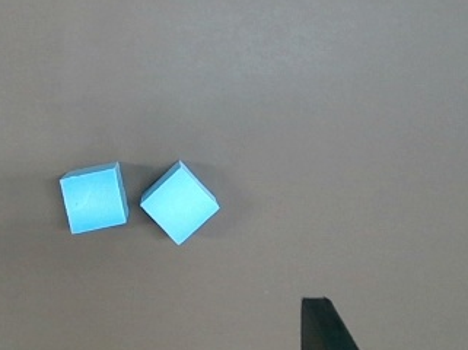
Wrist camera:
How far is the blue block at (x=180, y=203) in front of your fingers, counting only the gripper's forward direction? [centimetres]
43.1 cm
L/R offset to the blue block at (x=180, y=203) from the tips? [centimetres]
right by 2.3 cm
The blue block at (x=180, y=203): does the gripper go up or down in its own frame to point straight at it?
down
